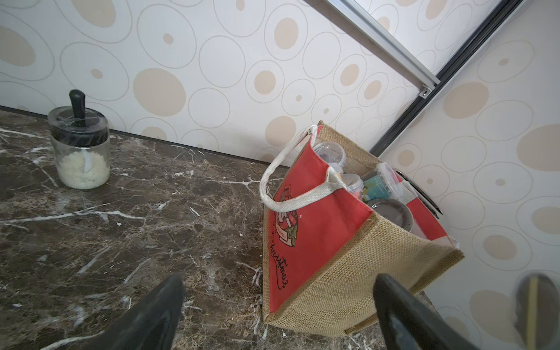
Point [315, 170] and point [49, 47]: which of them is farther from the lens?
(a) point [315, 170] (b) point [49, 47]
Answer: b
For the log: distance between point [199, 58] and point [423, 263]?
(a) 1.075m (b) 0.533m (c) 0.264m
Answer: b
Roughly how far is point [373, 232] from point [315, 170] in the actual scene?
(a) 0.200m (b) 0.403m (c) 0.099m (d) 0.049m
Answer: c
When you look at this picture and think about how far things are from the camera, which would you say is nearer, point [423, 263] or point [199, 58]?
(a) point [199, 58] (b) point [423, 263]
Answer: b
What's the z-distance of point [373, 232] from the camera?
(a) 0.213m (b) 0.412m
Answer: a
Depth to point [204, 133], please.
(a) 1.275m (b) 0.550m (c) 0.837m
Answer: b
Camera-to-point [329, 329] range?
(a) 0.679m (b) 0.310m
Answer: b
